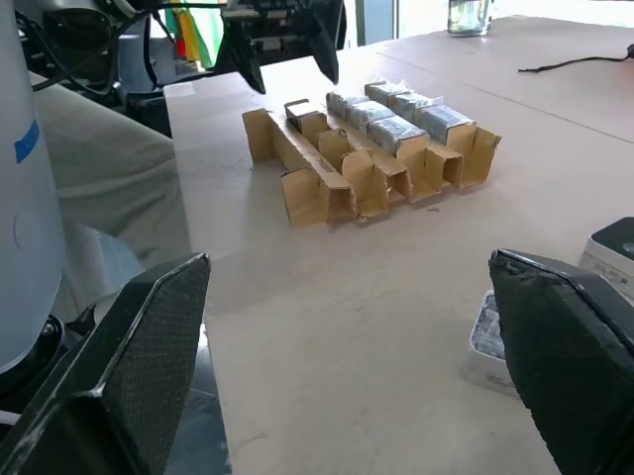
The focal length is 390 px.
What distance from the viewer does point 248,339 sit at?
21.5 centimetres

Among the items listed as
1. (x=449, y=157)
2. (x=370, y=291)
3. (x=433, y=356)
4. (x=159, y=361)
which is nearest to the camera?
(x=159, y=361)

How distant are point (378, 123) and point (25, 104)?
0.237 m

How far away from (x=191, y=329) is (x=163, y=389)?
0.058 ft

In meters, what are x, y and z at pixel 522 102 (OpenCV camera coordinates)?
(0.231, -0.147, 0.433)

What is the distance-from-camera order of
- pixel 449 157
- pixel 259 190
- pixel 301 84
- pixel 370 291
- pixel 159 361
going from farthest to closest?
1. pixel 301 84
2. pixel 259 190
3. pixel 449 157
4. pixel 370 291
5. pixel 159 361

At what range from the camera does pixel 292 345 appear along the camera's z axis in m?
0.208

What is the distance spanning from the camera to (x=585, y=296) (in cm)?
6.9

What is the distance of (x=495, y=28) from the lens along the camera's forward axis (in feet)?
2.487

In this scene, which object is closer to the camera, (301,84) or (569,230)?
(569,230)

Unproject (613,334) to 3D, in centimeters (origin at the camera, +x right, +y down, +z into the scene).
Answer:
(4.7, 1.6, 6.1)

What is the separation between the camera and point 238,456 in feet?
0.534

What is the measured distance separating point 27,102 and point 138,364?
0.234 metres

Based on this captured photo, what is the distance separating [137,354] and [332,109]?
36.1 centimetres

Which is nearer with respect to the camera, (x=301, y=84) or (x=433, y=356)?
(x=433, y=356)

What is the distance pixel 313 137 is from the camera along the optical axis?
1.172ft

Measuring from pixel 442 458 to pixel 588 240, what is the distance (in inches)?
5.97

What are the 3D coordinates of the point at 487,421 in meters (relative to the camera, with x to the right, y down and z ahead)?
(0.073, 0.078, 0.162)

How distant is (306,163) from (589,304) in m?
0.251

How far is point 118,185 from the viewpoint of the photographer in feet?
2.231

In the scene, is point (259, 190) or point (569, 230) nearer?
point (569, 230)

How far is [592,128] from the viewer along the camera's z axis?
0.360m

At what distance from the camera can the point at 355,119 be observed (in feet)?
1.149
